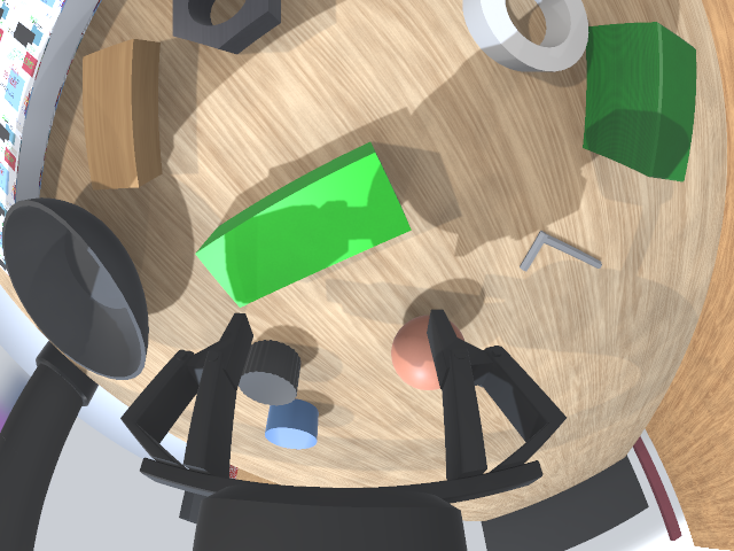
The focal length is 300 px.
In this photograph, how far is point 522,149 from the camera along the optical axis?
0.119 m

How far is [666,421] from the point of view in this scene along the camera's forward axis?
537 millimetres

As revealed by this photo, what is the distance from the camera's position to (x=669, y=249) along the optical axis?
0.508ft

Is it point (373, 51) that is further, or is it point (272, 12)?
point (373, 51)

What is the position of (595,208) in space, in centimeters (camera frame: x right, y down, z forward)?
(13.6, -4.0, 13.6)

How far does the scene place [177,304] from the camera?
0.161 meters

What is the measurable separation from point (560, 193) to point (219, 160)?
0.563 ft

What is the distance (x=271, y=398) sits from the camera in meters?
0.175

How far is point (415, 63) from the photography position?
0.098 metres

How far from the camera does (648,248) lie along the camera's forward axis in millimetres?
153

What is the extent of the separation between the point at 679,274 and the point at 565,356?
15.2cm

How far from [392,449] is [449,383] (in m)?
0.241

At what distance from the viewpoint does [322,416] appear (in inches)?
9.27

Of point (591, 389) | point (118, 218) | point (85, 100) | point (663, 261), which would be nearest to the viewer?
point (85, 100)

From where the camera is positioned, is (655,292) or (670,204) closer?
(670,204)

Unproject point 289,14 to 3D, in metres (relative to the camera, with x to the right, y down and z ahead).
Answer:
(-0.031, -0.104, 0.083)

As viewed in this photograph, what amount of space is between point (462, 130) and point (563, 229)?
0.280 ft
